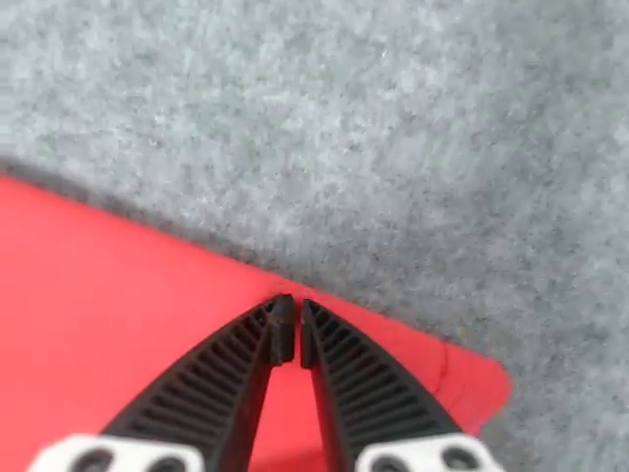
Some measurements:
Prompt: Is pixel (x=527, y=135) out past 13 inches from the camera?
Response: nope

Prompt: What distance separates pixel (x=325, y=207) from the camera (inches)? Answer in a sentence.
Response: In this image, the depth of pixel (x=325, y=207) is roughly 5.1 inches.

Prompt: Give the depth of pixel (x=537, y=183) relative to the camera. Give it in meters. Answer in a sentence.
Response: Seen from the camera, pixel (x=537, y=183) lies at a depth of 0.134 meters.

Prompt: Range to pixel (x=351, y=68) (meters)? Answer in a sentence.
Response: Pixel (x=351, y=68) has a depth from the camera of 0.124 meters.

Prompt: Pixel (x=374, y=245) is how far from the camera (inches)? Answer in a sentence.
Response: Pixel (x=374, y=245) appears at a camera distance of 5.2 inches.

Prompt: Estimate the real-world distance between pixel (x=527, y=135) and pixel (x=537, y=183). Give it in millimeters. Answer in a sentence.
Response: Going straight from pixel (x=527, y=135) to pixel (x=537, y=183) covers 15 millimeters.

